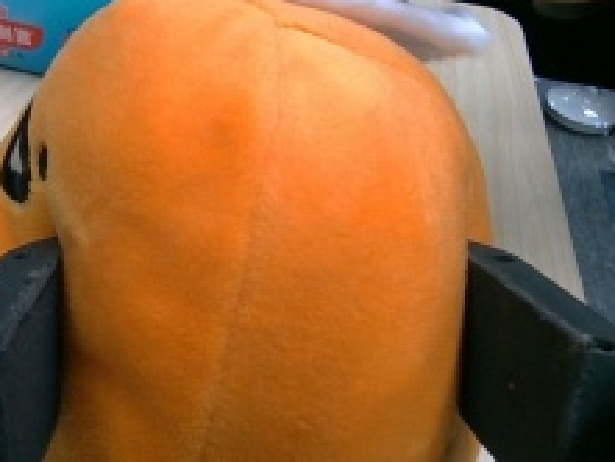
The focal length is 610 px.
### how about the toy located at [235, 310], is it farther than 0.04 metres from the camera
Yes.

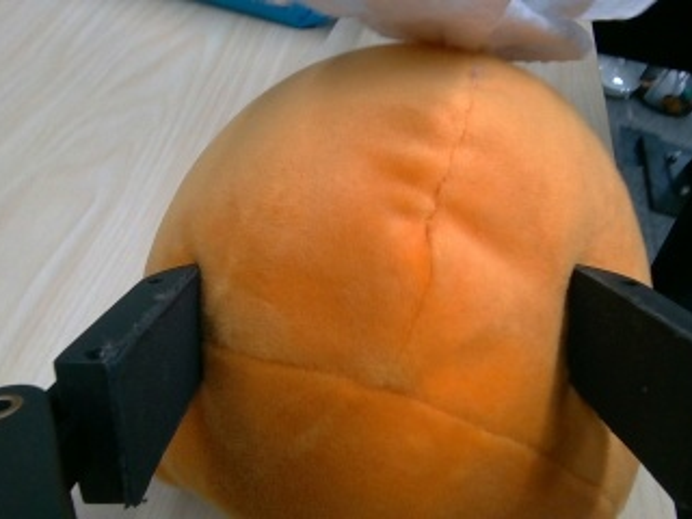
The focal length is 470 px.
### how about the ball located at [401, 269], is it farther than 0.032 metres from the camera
Yes.

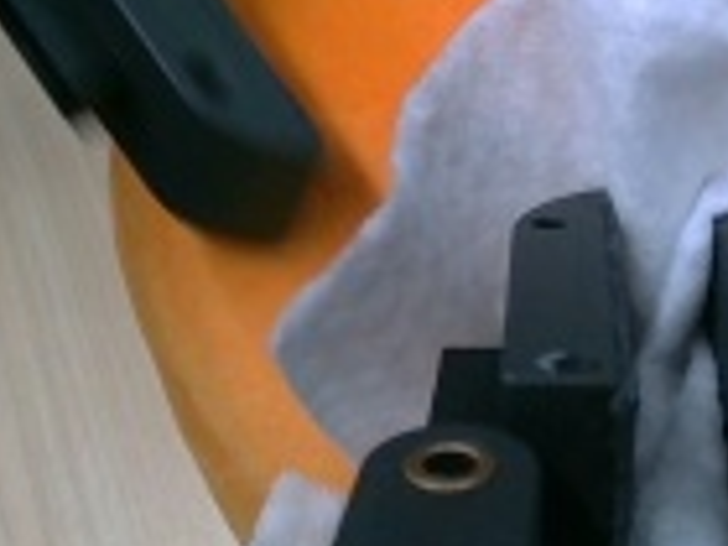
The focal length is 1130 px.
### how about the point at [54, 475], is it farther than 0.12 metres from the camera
Yes.

